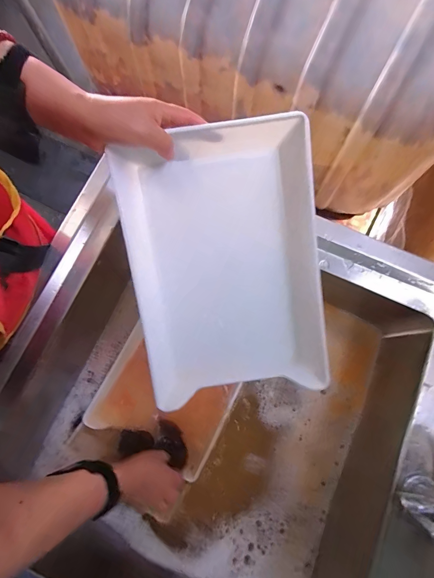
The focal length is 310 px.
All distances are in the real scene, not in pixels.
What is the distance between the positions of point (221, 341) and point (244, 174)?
0.233m

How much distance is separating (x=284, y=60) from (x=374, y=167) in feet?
1.094

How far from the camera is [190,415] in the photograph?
1.986ft

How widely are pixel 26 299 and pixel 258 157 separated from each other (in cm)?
33.8

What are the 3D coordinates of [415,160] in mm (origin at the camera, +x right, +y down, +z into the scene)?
(455, -294, 716)

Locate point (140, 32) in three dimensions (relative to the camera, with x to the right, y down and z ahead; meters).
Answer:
(-0.190, -0.636, 0.777)

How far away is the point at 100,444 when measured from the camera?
23.23 inches

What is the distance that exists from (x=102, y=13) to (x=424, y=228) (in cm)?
117.1

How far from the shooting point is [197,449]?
57.7 cm

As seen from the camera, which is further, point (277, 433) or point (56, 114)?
point (277, 433)

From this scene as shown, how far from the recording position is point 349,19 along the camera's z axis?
0.618m

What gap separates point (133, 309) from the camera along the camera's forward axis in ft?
2.147

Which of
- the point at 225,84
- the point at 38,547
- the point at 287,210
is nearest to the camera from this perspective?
the point at 38,547

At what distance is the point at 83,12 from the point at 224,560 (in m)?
1.238

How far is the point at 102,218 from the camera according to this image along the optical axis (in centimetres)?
56.4

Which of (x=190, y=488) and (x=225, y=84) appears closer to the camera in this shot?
(x=190, y=488)

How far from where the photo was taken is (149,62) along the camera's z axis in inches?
32.54

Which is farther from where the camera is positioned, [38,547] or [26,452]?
[26,452]

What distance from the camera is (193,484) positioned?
21.67 inches

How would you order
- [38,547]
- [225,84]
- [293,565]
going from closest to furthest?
1. [38,547]
2. [293,565]
3. [225,84]

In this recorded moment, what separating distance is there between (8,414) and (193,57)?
86.1 centimetres

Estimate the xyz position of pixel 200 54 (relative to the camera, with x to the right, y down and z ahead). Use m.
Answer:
(-0.038, -0.546, 0.728)

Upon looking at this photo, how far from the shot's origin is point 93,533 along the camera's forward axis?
52.7cm
